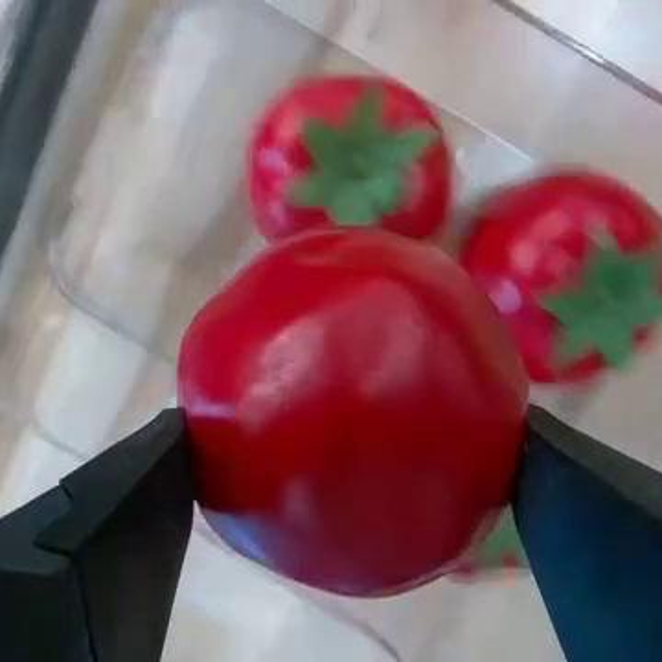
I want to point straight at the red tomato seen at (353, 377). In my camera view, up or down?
To line up on the red tomato seen at (353, 377), the camera view shows the gripper should go up.
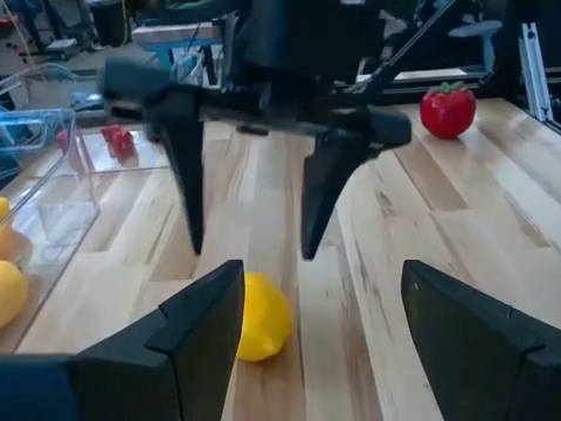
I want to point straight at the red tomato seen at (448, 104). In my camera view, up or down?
To line up on the red tomato seen at (448, 104), the camera view shows the gripper should go up.
